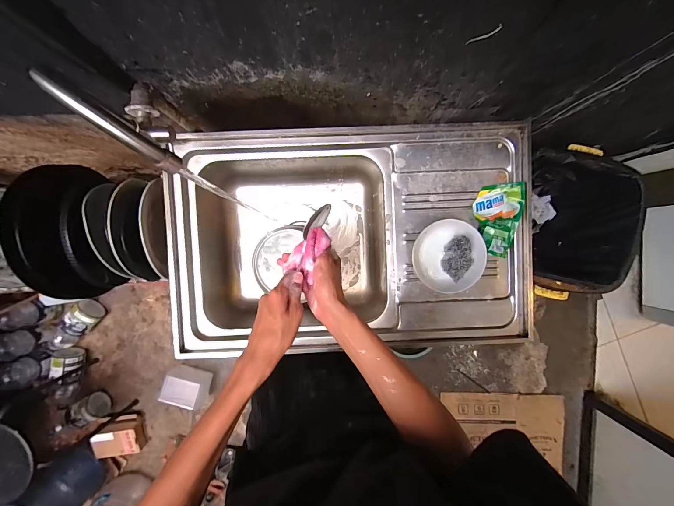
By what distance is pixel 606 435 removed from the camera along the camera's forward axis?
1.28 m

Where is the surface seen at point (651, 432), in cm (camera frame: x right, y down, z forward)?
(114.8, 65.5, 110.6)

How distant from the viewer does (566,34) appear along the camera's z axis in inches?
17.14

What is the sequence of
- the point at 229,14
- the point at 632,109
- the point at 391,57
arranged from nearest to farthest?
1. the point at 229,14
2. the point at 391,57
3. the point at 632,109

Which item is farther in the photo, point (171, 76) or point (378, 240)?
point (378, 240)

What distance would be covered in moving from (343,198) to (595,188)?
78.5 cm

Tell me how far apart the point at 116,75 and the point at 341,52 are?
1.233 feet

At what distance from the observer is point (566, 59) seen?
0.50 metres

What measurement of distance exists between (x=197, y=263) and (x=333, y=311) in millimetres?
399

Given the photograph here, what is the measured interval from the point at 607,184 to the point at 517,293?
55.5cm

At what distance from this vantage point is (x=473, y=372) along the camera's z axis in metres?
1.40

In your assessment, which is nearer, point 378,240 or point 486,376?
point 378,240

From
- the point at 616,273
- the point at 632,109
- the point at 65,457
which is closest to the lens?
the point at 632,109

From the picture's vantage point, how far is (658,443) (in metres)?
1.09

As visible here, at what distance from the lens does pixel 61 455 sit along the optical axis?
4.091ft

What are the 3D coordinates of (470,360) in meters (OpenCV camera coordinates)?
(0.617, 0.494, 1.397)

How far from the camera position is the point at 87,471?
1314 millimetres

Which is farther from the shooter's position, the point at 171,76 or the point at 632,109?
the point at 632,109

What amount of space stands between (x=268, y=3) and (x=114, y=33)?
232mm

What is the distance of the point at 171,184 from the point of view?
0.64 meters

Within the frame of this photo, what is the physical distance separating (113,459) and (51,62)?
1.65 metres

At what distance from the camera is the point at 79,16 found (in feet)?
1.28

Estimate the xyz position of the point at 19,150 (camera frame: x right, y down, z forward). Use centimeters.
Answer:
(-96.2, -31.0, 91.6)
